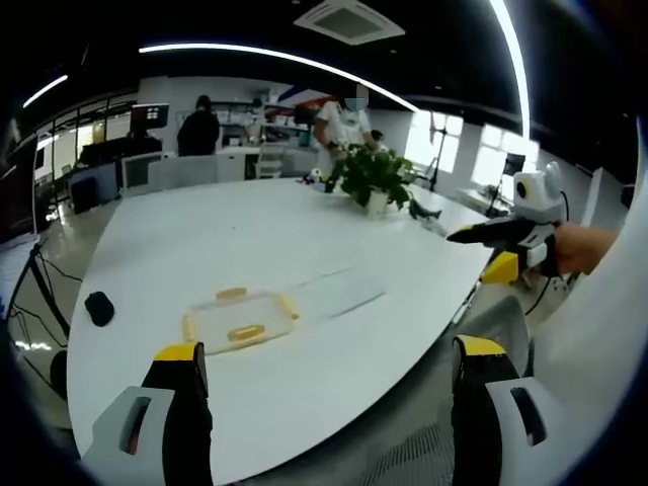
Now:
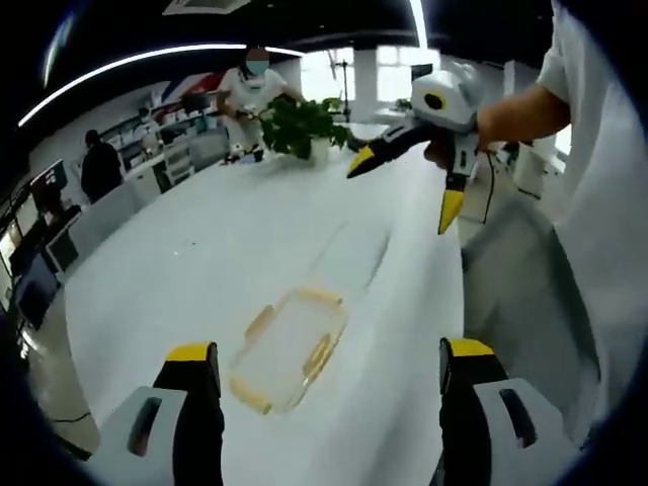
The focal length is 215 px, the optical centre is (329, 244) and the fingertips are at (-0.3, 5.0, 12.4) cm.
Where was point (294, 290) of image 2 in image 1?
[274, 293]
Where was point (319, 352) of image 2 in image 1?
[246, 332]
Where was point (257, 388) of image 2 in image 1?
[197, 330]
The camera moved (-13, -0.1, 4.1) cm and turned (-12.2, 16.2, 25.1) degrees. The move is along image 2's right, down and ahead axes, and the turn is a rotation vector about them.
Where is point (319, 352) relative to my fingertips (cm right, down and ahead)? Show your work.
Same point in image 1: (246, 332)
Lens distortion: noticeable, but triangulation still works here
Corrected for the turn = (246, 332) rotated by (12.2, -16.2, -25.1) degrees = (219, 332)
Disparity in x = 219 − 319 = -100 px
Pixels from centre = 219 − 329 = -110 px
Depth = (focal length × move right − pixels from centre × move ahead) ÷ disparity = (215 × (-13) − (-110) × 4.1) ÷ (-100) = (-2795 − (-451)) ÷ (-100) = -2344 ÷ (-100) = 23.4 cm
Right of the camera ≈ -1.2 cm
Down from the camera ≈ 13.0 cm
From the fingertips = (right, down, depth) − fingertips = (-1.2, 13.0, 23.4) − (-0.3, 5.0, 12.4) = (-0.9, 8.0, 11.0) cm
Between the fingers? no
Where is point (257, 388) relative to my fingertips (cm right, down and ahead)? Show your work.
Same point in image 1: (197, 330)
Lens distortion: too large to triangulate
Depth ≈ 21.7 cm
Right of the camera ≈ -9.1 cm
Down from the camera ≈ 18.3 cm
From the fingertips = (right, down, depth) − fingertips = (-9.1, 18.3, 21.7) − (-0.3, 5.0, 12.4) = (-8.8, 13.3, 9.3) cm
Between the fingers? no
